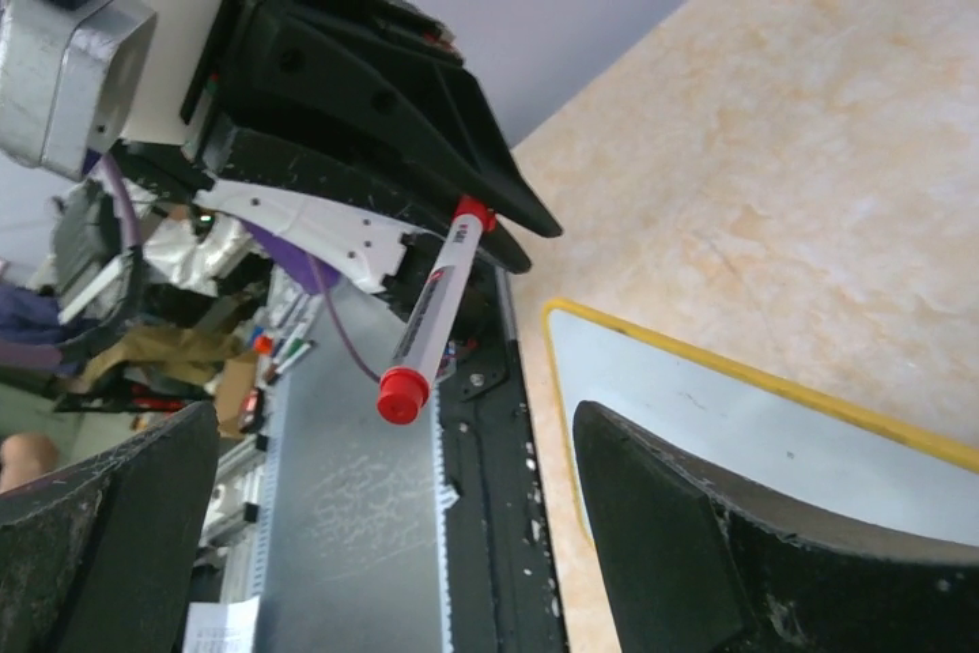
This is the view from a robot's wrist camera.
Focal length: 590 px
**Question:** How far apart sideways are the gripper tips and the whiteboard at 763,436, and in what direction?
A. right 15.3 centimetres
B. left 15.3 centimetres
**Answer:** A

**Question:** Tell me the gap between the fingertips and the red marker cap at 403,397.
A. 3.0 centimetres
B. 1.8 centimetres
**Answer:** A

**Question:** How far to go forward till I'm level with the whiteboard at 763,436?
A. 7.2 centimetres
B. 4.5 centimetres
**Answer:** B

